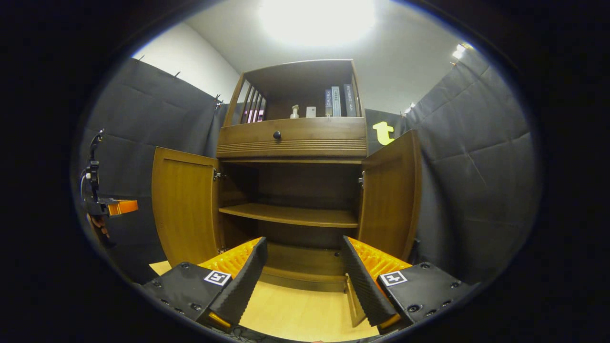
(1) What's the z-distance of the spot at (297, 136) from the camera? Answer in m.
Solution: Approximately 0.478 metres.
(2) What's the z-distance of the spot at (294, 185) from the camera? Answer in m.
Solution: Approximately 0.814 metres.
(3) What's the z-distance of the spot at (290, 270) from the camera? Answer in m.
Solution: Approximately 0.593 metres.
(4) What's the z-distance of the spot at (243, 166) from the camera? Answer in m.
Solution: Approximately 0.699 metres.
(5) What's the z-distance of the spot at (171, 205) from the camera? Answer in m.
Solution: Approximately 0.355 metres.
